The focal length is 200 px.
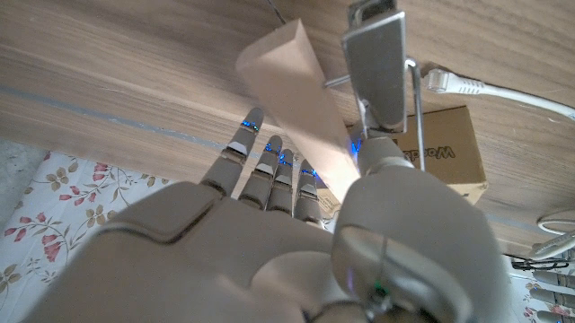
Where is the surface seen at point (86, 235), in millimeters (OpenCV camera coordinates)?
(-473, 143, 463)

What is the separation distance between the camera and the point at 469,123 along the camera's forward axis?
6.10 inches

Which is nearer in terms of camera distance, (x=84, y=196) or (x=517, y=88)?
(x=517, y=88)

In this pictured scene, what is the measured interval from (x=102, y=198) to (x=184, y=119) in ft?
1.397

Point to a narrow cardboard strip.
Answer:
[296,100]

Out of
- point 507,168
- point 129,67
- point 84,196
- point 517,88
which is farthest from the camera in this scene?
point 84,196

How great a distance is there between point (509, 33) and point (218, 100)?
0.728 feet

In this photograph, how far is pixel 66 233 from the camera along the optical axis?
17.96 inches

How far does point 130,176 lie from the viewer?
1.699 feet

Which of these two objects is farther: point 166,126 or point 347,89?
point 166,126

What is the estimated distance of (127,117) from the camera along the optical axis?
27.2 cm

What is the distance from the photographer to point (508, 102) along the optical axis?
0.152 meters

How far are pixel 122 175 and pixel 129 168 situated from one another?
0.068 metres

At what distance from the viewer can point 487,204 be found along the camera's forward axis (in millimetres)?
312

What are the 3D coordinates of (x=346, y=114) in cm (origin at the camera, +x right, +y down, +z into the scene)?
(5.3, -4.8, 19.1)

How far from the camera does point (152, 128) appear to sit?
28.7cm

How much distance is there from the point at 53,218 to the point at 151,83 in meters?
0.512

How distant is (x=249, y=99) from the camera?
7.82 inches
